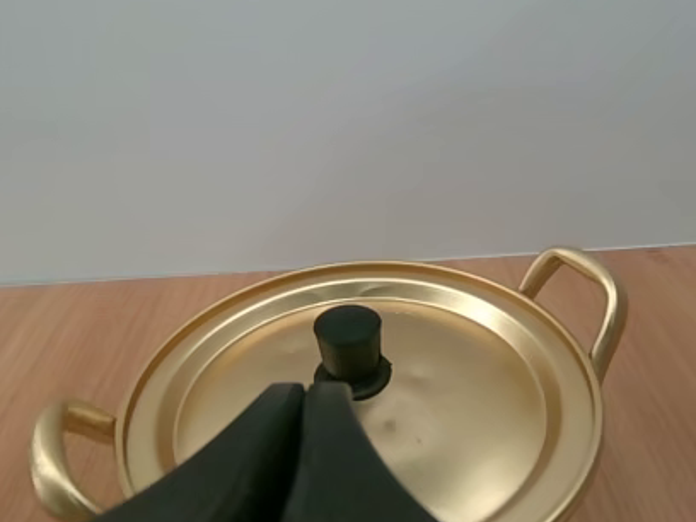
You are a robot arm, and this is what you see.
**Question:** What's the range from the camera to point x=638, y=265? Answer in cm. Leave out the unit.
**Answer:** 41.4

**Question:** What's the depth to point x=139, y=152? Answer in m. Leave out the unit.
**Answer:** 0.404

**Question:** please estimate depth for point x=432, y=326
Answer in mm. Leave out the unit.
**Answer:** 270

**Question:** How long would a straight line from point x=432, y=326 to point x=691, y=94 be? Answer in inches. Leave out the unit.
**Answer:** 9.6

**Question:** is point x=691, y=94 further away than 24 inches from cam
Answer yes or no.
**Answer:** no

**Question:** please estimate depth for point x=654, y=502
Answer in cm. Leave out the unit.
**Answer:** 26.4

